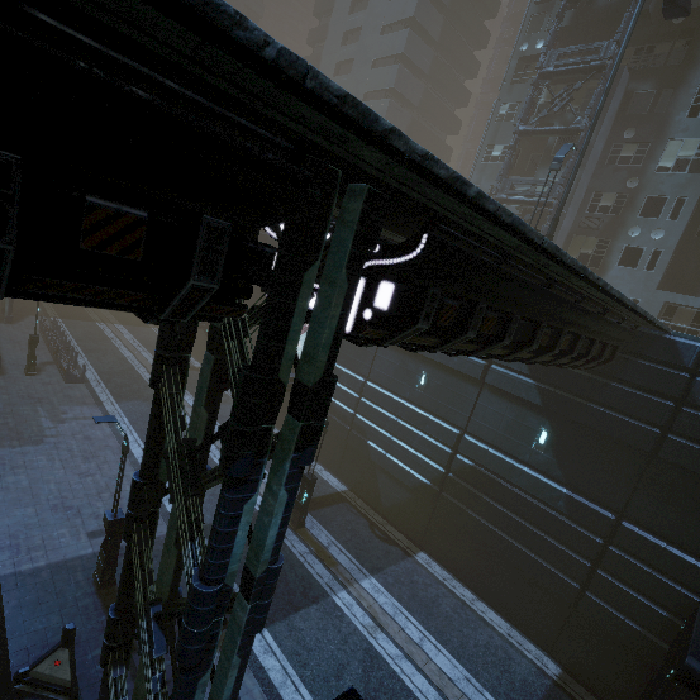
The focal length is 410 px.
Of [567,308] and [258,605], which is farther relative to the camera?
[567,308]

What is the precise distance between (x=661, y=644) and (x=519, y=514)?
515 centimetres

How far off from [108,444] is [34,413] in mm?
4514

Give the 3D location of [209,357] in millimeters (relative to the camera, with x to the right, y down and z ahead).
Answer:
(-2484, 157, 7050)

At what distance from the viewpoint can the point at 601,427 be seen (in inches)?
546

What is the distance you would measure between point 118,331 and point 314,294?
122 feet

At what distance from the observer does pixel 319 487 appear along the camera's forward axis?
68.7ft

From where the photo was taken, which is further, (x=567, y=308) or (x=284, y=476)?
(x=567, y=308)

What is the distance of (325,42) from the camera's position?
48.0 metres

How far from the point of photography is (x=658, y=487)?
42.2 ft

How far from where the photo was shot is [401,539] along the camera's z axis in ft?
61.2

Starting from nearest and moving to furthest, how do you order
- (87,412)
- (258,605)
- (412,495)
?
(258,605), (412,495), (87,412)

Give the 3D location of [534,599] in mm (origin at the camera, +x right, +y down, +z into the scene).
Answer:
(6912, 9399, 14988)

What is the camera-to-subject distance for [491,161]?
1301 inches

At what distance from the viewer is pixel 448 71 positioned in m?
44.6

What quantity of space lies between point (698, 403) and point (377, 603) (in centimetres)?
1225

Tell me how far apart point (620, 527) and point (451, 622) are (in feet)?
22.3

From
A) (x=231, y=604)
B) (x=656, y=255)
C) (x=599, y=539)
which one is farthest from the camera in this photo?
(x=656, y=255)

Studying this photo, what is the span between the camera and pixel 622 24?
25044mm

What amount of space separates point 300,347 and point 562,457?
1552 cm

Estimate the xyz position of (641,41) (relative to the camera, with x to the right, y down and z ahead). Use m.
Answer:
(18.20, -19.25, 27.16)

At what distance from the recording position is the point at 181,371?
21.8 ft
